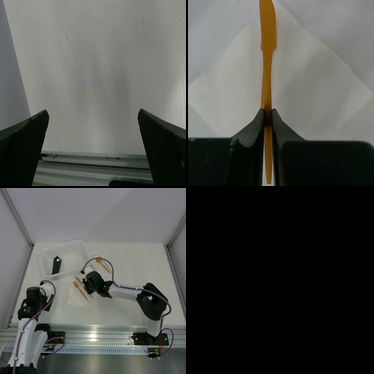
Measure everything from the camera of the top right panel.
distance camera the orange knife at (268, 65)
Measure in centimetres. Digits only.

14.5

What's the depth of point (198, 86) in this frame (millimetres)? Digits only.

224

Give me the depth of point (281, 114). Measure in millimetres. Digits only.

214

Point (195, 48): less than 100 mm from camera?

no

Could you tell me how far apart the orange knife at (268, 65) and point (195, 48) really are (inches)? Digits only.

6.0

